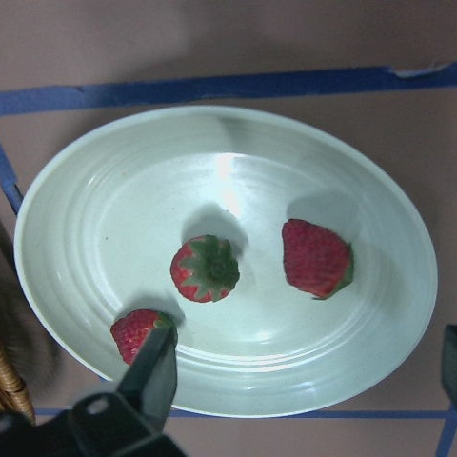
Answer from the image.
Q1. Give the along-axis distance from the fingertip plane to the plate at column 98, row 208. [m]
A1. 0.051 m

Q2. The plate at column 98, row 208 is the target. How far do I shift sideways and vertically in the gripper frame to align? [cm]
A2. Left by 9.4 cm; up by 3.7 cm

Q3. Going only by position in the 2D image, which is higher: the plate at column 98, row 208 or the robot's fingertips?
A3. The plate at column 98, row 208

